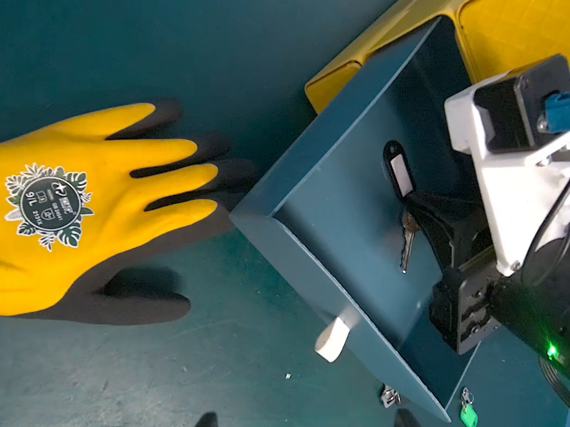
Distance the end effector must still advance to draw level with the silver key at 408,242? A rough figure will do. 7 in
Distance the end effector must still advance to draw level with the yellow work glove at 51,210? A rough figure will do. 4 in
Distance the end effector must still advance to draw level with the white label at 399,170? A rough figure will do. 7 in
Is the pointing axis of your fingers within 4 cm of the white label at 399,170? No
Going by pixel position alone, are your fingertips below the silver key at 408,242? Yes
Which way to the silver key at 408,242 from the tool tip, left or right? Right
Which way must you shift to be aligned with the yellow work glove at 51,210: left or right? Left
